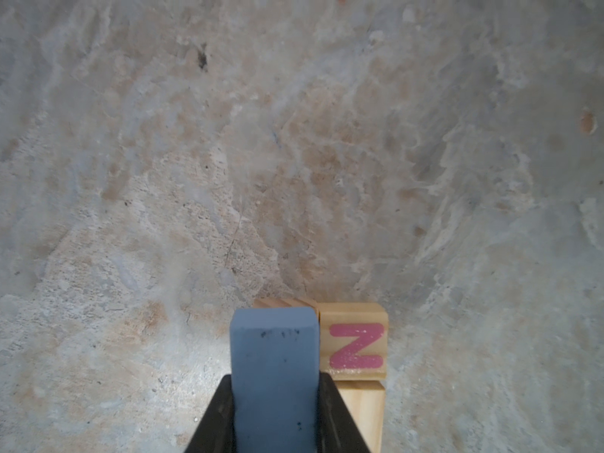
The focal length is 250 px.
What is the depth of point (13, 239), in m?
0.124
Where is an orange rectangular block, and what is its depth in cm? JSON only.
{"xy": [354, 324], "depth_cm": 11.2}
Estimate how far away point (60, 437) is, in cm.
13.4
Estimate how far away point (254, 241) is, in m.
0.123
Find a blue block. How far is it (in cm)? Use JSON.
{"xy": [273, 335], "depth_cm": 8.3}
